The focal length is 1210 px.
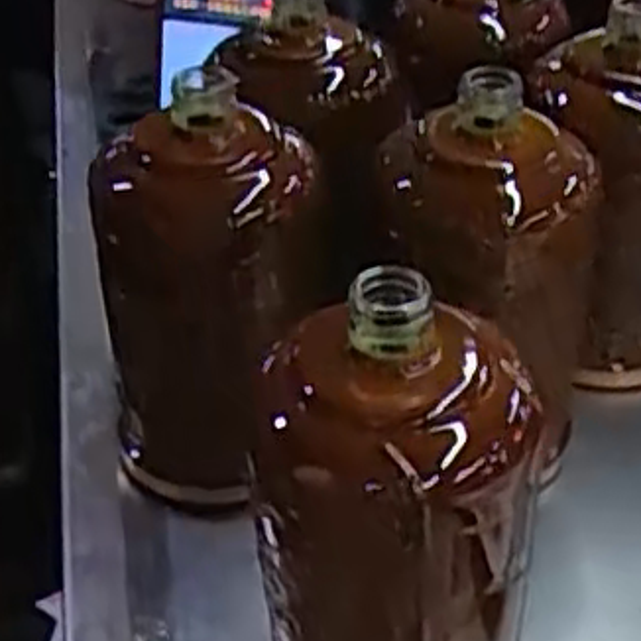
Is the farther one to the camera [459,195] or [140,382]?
[140,382]

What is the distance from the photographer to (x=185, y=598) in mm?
500

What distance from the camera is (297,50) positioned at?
0.562 metres

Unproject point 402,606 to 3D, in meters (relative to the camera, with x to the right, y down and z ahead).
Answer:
(0.025, 0.086, 0.371)

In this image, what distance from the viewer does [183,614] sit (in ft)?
1.614

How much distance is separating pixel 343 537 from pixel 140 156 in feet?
0.610

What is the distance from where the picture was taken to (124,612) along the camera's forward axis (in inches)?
20.08

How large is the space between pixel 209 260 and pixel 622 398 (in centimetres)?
24.5

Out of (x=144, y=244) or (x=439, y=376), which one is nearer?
(x=439, y=376)

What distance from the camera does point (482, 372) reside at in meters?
0.361

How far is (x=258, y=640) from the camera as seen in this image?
0.474m

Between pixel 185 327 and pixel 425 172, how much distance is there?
0.384 feet

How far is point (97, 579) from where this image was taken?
53.7cm

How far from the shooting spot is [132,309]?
1.657 feet

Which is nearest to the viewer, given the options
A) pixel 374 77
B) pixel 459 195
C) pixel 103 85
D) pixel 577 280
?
pixel 459 195

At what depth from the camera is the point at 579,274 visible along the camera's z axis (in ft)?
1.667

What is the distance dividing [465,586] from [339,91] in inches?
10.53

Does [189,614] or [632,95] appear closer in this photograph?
[189,614]

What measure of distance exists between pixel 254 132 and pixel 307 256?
0.056 metres

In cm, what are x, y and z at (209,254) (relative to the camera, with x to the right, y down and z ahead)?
(-4.3, -2.6, 47.4)

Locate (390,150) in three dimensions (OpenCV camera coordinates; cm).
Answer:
(2.9, -6.9, 49.2)

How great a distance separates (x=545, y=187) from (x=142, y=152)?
0.522 ft

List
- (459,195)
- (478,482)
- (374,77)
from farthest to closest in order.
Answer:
1. (374,77)
2. (459,195)
3. (478,482)
